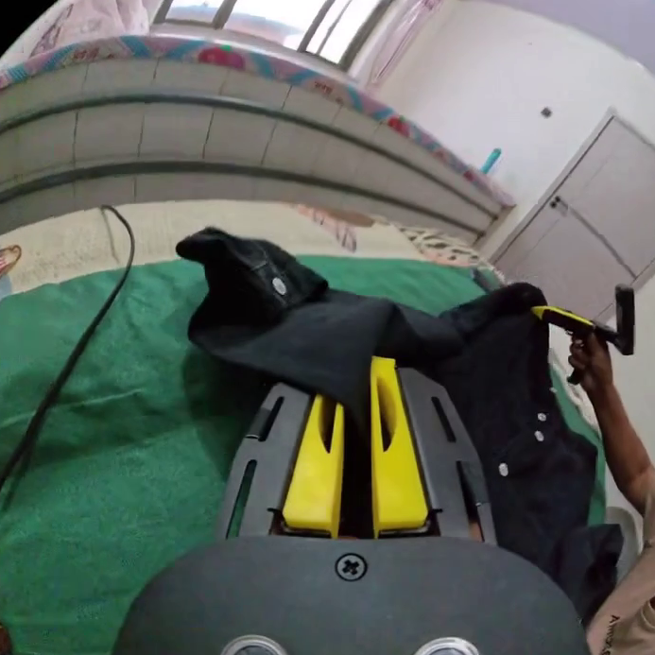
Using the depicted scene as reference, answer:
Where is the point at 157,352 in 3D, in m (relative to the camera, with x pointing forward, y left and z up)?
(0.216, 0.155, -0.018)

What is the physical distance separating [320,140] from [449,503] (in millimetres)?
1141

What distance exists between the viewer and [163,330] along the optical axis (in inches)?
9.08

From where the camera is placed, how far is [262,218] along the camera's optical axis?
1.557 feet

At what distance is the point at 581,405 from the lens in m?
0.51

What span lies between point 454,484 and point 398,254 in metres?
0.59

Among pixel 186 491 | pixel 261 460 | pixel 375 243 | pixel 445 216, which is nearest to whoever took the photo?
pixel 261 460

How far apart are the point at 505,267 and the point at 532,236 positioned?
1.285 feet

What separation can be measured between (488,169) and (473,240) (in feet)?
2.26

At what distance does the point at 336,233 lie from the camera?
0.54m

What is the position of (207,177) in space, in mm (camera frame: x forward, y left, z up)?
(817, 428, 529)

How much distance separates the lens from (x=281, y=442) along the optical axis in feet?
0.26

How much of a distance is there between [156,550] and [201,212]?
475 millimetres

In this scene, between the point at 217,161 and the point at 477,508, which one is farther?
the point at 217,161

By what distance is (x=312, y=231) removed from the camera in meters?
0.51

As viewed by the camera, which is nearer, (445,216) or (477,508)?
(477,508)

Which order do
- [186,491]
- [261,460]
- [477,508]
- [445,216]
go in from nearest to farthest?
[477,508] < [261,460] < [186,491] < [445,216]

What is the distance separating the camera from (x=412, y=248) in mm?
670

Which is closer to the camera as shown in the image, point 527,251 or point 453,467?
point 453,467

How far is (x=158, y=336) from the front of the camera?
0.737 ft

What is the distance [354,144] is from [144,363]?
1124mm

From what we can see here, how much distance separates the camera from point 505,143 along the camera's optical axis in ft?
5.74

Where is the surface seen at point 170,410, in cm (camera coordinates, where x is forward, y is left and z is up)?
(19.8, 13.5, -6.5)
